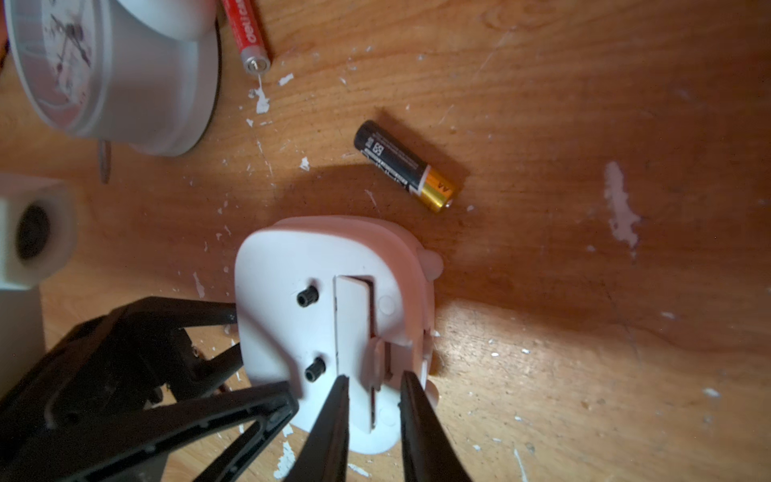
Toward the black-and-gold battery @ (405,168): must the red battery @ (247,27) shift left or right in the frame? Right
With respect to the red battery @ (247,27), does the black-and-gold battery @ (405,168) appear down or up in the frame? Down
